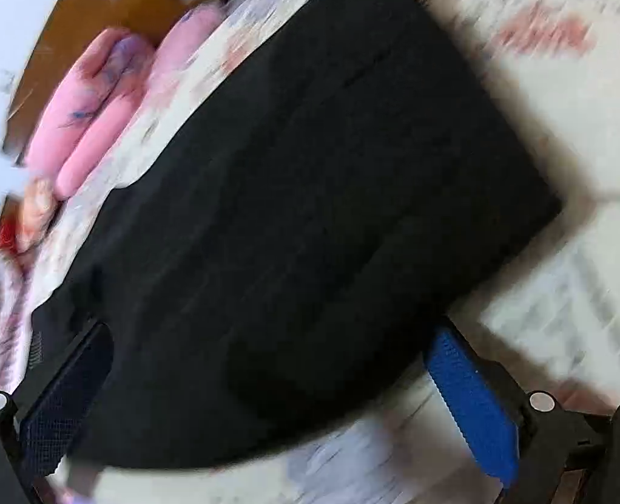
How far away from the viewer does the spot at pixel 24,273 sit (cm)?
about 255.4 cm

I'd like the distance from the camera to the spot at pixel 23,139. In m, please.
about 1.819 m

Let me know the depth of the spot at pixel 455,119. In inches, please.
about 5.0 in

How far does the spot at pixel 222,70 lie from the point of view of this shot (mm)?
about 362 mm

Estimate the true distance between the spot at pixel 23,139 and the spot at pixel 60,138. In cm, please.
about 109.8 cm

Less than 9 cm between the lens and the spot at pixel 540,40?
nope

